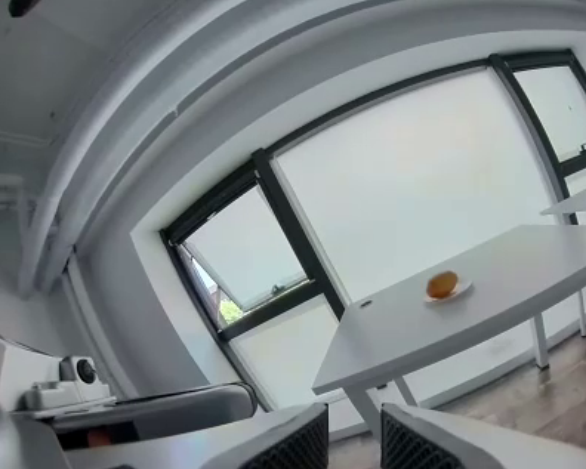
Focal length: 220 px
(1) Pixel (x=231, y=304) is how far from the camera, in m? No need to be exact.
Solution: 1.82 m.
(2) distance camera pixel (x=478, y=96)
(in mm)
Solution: 1086 mm.
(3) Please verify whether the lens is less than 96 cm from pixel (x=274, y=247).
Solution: Nope.
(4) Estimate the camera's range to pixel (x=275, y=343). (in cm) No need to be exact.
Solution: 146 cm.
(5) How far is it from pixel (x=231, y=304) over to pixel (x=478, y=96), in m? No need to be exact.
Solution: 2.36 m.
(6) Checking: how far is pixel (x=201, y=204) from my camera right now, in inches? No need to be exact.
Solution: 62 in.
